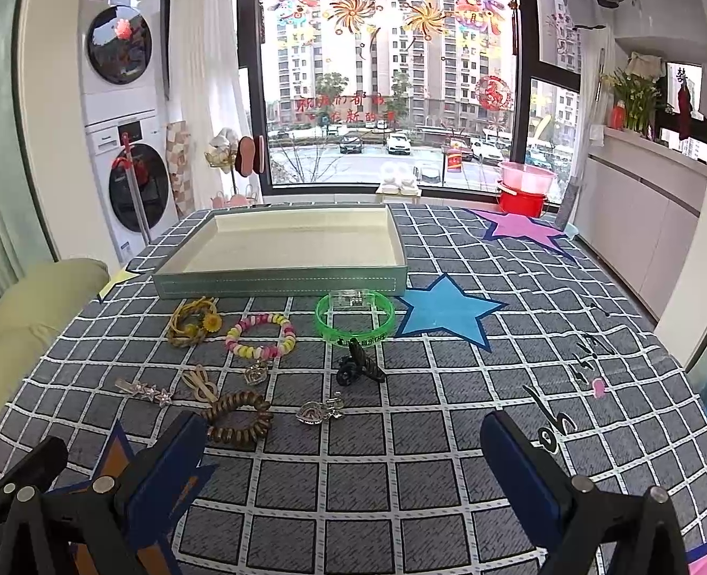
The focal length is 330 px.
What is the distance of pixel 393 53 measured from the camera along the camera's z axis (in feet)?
5.574

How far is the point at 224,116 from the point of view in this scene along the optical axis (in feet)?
5.899

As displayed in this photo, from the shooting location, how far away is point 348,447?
193mm

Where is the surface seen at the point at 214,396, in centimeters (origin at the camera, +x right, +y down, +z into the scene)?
(-10.4, 7.9, 21.8)

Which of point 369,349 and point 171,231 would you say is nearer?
point 369,349

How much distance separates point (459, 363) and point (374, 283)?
120mm

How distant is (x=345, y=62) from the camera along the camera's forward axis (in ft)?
5.754

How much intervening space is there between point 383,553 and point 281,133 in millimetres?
2307

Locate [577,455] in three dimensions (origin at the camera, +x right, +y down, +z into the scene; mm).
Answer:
(164, 115, 170)

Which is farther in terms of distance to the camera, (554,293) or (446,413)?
(554,293)

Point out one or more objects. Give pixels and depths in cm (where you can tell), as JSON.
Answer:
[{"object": "brown coil hair tie", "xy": [239, 418]}, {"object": "shallow grey-green tray", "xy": [281, 285], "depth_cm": 33.5}, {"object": "green bangle", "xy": [356, 316]}, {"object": "yellow cord bracelet", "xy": [194, 323]}, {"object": "star hair clip", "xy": [143, 390], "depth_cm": 21.8}]

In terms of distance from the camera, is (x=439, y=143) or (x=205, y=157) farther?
(x=439, y=143)

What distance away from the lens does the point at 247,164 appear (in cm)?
174.2

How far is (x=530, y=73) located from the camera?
5.140 feet

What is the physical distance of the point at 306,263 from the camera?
40.1 centimetres

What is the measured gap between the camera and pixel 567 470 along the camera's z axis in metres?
0.163

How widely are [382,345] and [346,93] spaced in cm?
207.7

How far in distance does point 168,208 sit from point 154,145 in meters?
0.410
